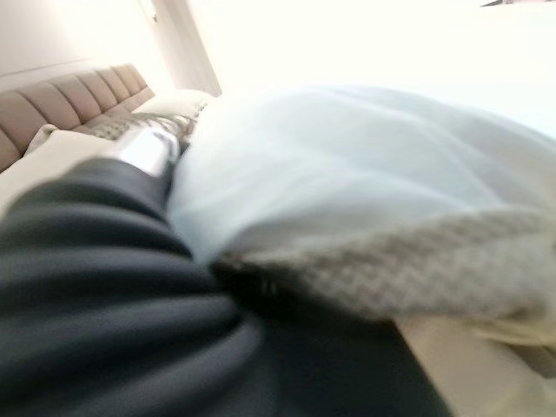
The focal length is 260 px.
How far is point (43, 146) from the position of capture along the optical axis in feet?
2.811

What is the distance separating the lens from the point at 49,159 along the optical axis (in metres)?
0.794
